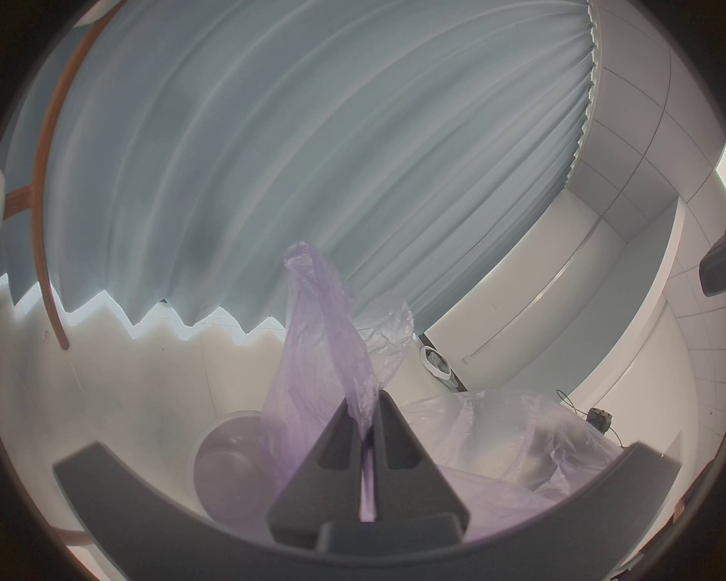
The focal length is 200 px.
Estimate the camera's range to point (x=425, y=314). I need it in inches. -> 66.5 inches
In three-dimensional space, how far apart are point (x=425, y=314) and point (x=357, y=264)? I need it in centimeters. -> 119.1 centimeters
